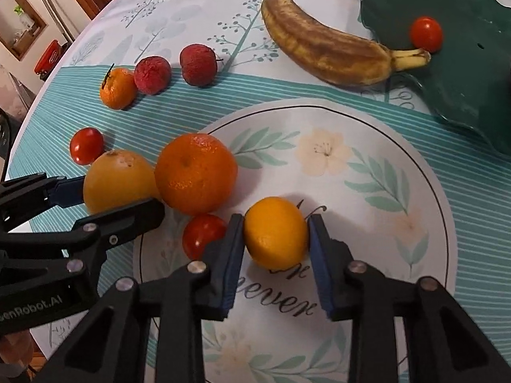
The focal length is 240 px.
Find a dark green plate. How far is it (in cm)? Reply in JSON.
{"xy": [464, 83], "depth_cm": 13.8}
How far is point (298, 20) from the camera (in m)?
0.152
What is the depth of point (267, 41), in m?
0.195
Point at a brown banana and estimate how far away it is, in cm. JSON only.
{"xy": [335, 56], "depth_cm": 13.1}
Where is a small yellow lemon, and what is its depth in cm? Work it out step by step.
Location: (275, 231)
Endpoints: (276, 196), (276, 270)
Size in pixels = 270 − 196 = 74 px
Real size ≈ 3.5 cm
Distance = focal length × real size / size in pixels = 240 × 3.5 / 74 = 11.4 cm
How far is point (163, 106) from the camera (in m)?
0.187
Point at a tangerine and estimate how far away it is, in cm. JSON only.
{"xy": [196, 169], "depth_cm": 11.6}
